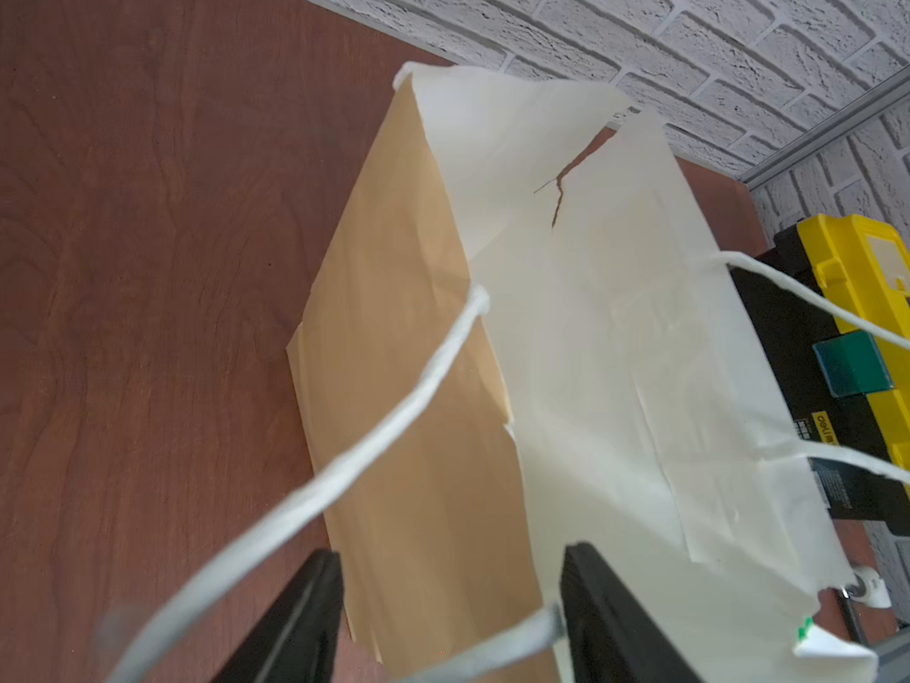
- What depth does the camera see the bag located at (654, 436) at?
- 0.212 m
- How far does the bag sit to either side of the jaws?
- Right: 0.097 m
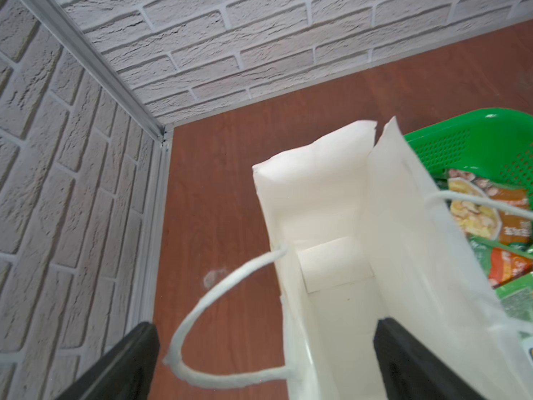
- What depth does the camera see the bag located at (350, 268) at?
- 0.379 m
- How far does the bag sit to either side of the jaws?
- Right: 0.126 m
